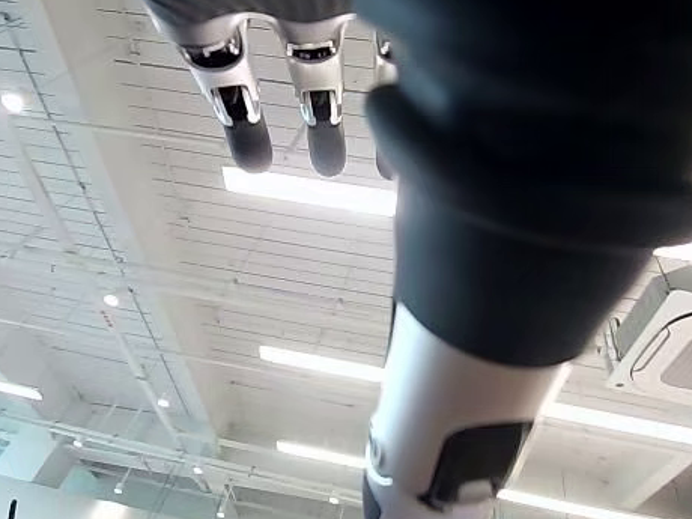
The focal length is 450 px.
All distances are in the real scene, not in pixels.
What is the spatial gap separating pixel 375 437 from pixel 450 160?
0.227 feet

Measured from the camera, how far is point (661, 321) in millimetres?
2159

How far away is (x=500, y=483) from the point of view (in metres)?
0.090

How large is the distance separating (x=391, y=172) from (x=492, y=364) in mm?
31

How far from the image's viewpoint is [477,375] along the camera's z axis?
0.215 ft

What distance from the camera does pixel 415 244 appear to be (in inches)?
2.48

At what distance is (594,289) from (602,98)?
2.5cm

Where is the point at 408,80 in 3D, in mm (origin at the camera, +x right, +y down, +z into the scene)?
(7, -21, 53)

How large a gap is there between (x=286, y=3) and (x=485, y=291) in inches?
2.01

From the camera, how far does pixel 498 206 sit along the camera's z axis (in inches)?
2.01

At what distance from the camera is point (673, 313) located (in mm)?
2102

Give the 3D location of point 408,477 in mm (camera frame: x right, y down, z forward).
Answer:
(14, 48, 100)

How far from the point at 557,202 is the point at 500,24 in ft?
0.064

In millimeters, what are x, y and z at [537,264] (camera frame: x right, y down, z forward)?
(24, 1, 56)

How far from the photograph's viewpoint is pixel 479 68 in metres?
0.046

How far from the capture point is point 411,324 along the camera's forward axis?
0.069 meters

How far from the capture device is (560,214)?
4.9 cm

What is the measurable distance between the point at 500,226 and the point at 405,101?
0.019 metres
